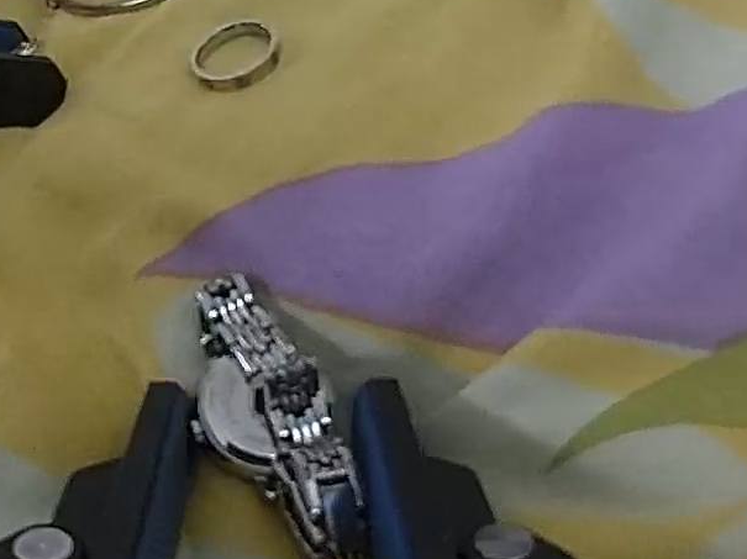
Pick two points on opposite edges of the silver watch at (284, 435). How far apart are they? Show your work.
Actual size ~ 1.8 cm
Edge pixels: (237, 473), (333, 396)
Apparent size = sqrt((333 - 237)**2 + (473 - 396)**2) = 123 px
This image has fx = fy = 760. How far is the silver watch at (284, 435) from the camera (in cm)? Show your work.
Distance = focal length * actual size / apparent size = 760 * 1.8 / 123 = 11.1 cm
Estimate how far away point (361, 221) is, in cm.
13.0
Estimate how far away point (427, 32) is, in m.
0.158
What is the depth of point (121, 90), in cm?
17.2
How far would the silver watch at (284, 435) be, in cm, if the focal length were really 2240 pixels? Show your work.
Distance = focal length * actual size / apparent size = 2240 * 1.8 / 123 = 32.8 cm
